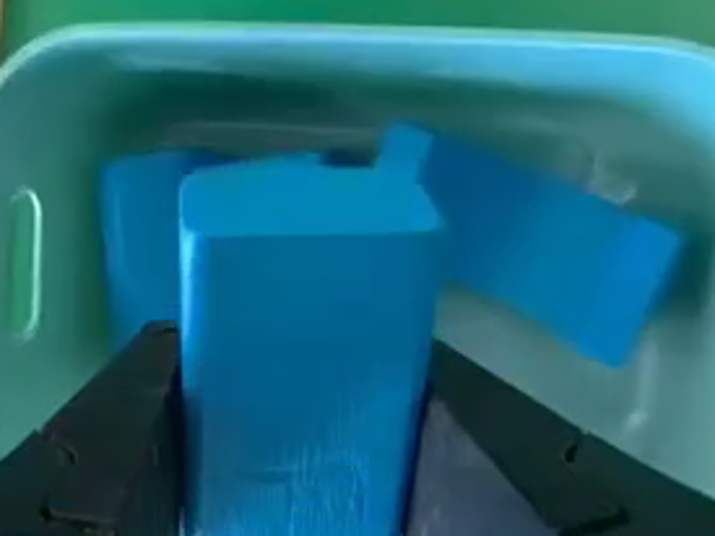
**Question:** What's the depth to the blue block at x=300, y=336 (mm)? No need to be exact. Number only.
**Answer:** 82

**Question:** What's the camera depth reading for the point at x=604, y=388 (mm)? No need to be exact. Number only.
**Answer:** 206

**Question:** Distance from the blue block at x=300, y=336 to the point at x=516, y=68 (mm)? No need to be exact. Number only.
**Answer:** 101

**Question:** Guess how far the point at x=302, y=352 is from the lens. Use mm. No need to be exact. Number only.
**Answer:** 83

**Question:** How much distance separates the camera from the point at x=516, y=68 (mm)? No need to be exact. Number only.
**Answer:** 166

